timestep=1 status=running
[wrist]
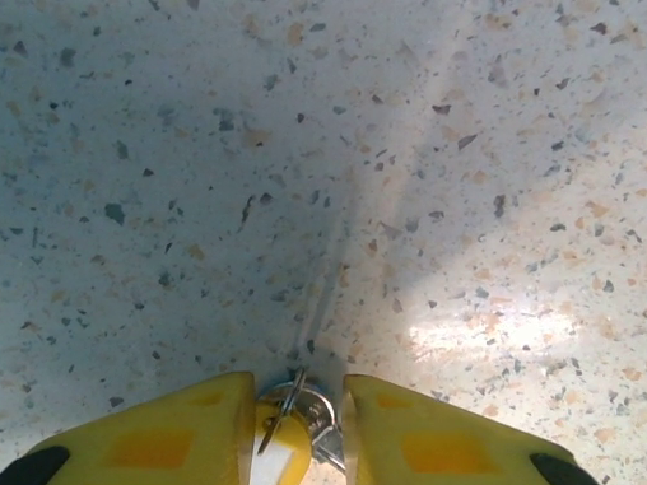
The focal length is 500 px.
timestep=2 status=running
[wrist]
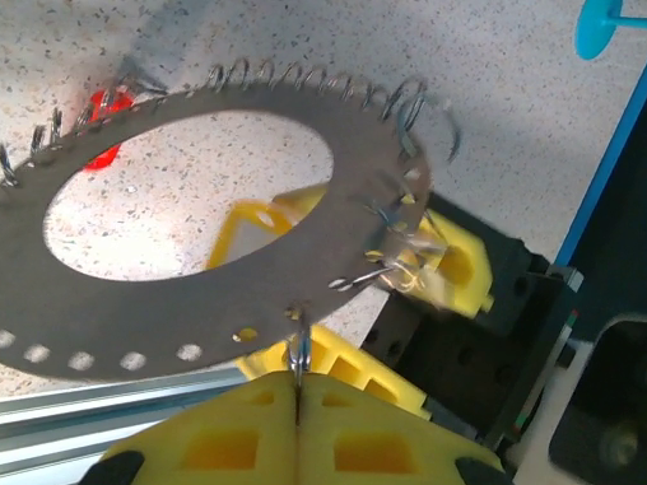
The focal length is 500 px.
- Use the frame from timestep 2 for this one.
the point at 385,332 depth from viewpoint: 195 mm
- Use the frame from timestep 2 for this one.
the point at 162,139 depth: 259 mm
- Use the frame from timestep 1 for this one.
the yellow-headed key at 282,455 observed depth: 107 mm
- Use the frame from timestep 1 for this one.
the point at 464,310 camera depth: 102 mm
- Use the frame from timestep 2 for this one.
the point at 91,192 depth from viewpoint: 247 mm
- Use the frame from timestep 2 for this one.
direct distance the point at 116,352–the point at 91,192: 174 mm
